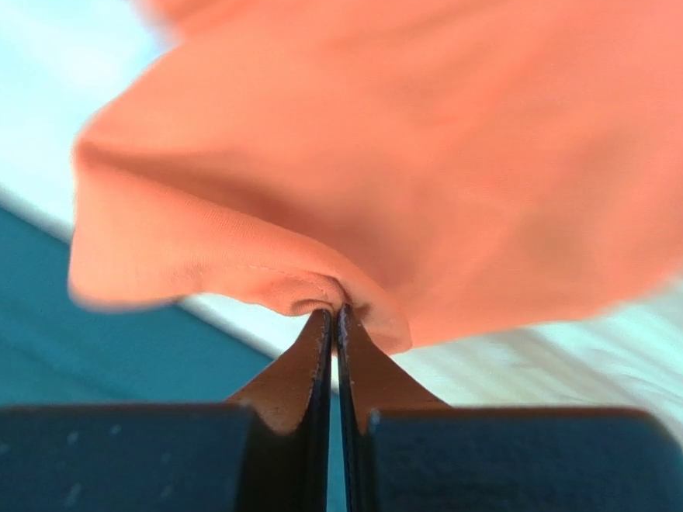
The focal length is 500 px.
The 3D distance between the spot at column 341, row 77 and the spot at column 5, row 125 comes to 11.4 centimetres.
The depth of the spot at column 150, row 150 is 16.6 centimetres.
The camera sees the spot at column 24, row 323 at a depth of 19.8 centimetres.
From the lens, the spot at column 341, row 77 is about 15.7 centimetres away.
Seen from the camera, the spot at column 381, row 157 lies at a depth of 16.8 centimetres.
